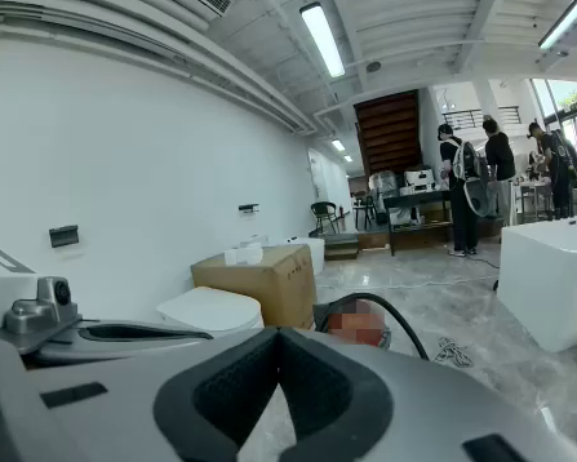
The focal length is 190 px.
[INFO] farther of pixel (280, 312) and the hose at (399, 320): pixel (280, 312)
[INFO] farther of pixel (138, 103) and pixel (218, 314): pixel (138, 103)
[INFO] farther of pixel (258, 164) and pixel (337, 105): pixel (337, 105)
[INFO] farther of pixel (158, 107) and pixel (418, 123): pixel (418, 123)
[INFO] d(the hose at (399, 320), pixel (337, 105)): 347 centimeters
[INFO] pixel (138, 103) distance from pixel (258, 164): 169 centimeters
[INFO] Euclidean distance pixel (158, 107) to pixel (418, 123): 464 centimeters
